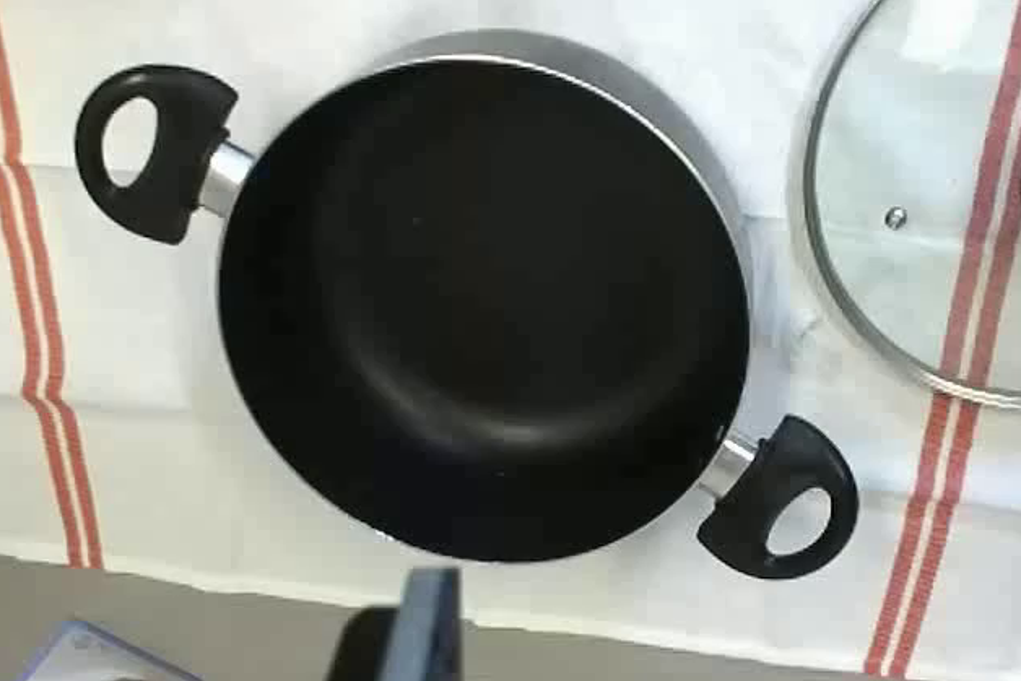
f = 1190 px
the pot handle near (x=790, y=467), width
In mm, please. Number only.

61

